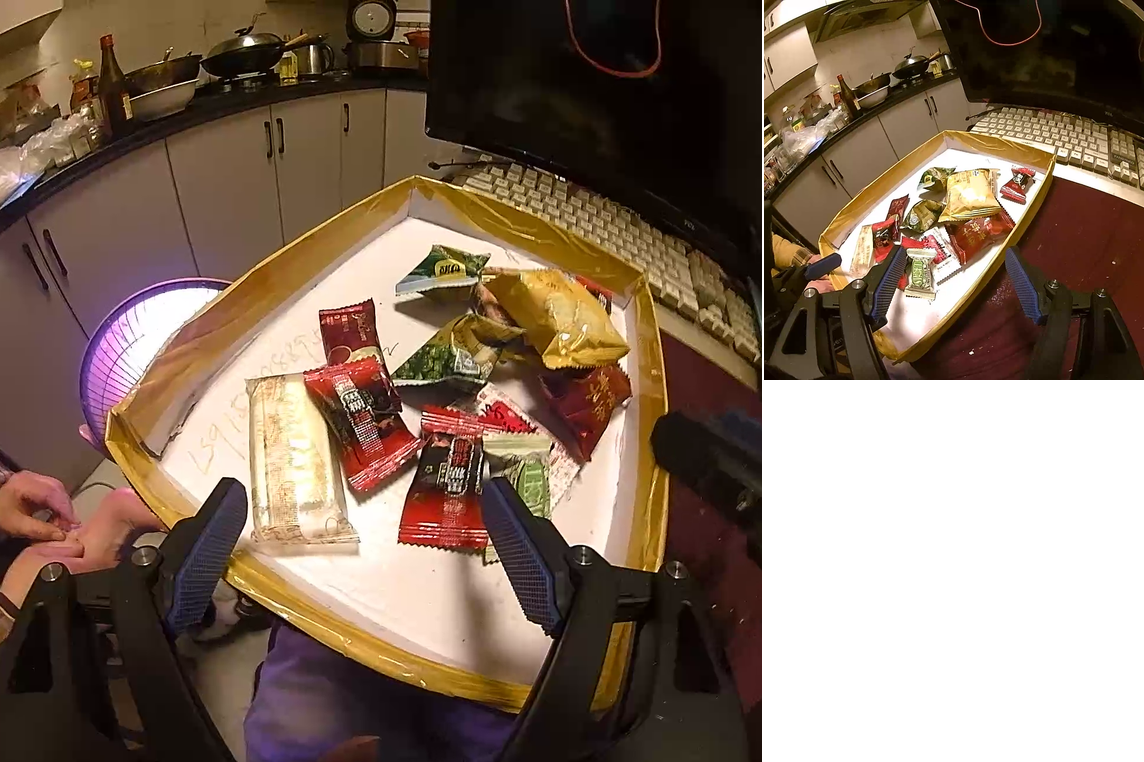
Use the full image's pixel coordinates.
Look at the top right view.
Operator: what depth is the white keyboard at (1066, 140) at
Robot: About 0.262 metres from the camera.
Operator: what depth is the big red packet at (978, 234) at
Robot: About 0.170 metres from the camera.
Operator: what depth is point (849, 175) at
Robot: About 0.832 metres from the camera.
